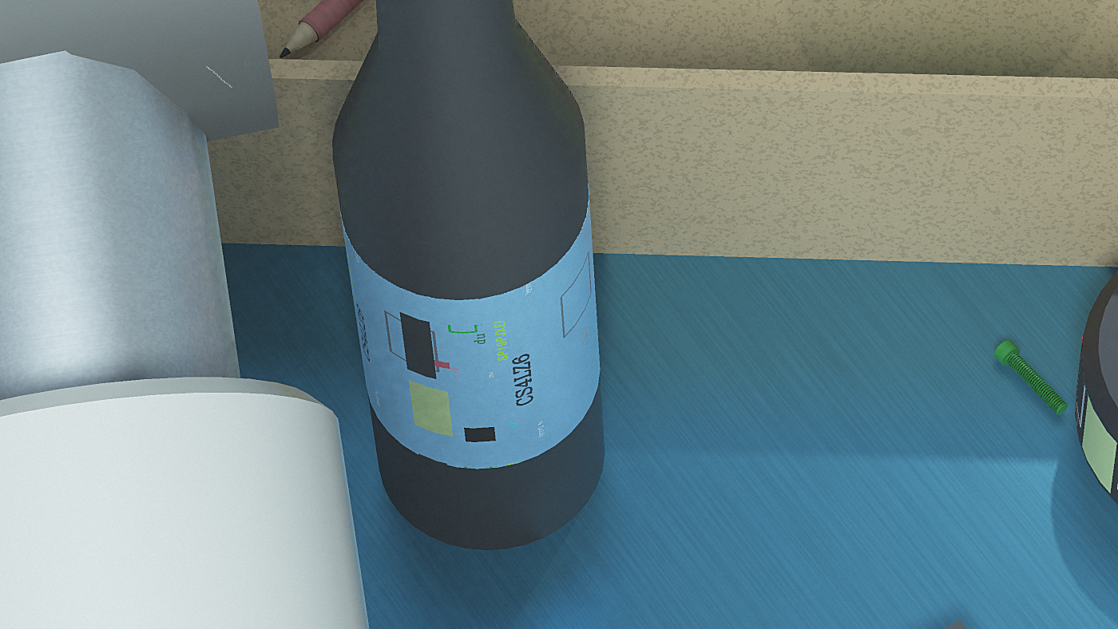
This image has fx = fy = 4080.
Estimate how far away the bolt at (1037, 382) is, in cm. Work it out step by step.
True size ~ 2.6 cm
Edges: (999, 344), (1065, 410)
Size in pixels = sqrt((1065 - 999)**2 + (410 - 344)**2) = 93 px
Depth = focal length * true size / size in pixels = 4080 * 2.6 / 93 = 114.1 cm
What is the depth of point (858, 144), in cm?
106.4
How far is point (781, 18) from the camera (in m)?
1.152
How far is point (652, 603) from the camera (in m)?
1.050
